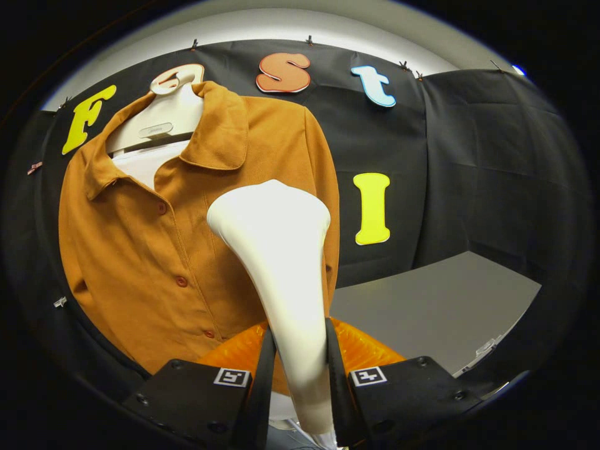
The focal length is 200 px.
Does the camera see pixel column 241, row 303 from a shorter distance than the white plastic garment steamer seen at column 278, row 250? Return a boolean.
False
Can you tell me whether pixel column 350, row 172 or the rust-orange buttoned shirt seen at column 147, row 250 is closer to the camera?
The rust-orange buttoned shirt seen at column 147, row 250 is nearer.
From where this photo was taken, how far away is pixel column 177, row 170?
Approximately 18.7 cm.
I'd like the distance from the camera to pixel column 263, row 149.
That's 21.6 cm.
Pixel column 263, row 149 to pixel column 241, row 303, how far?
Roughly 21.0 cm in a straight line.
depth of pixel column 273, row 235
Maybe 12.4 cm.
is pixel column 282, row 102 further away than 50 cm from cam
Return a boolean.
False
